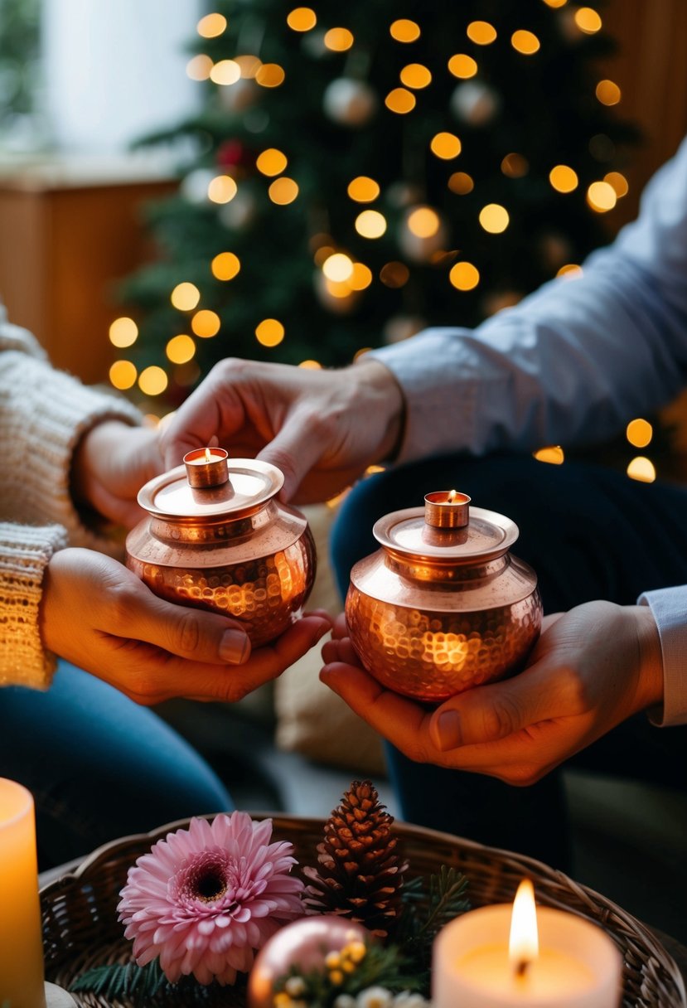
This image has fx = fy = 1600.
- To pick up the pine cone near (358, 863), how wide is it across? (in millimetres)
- ~50 mm
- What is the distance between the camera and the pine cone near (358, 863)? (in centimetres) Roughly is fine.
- ~77 cm
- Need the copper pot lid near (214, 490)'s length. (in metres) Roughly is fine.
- ~0.07 m
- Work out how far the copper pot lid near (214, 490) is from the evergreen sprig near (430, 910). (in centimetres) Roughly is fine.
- ~23 cm
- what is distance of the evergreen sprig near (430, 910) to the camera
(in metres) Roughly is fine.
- ~0.77 m
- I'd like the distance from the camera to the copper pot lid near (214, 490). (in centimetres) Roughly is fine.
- ~80 cm
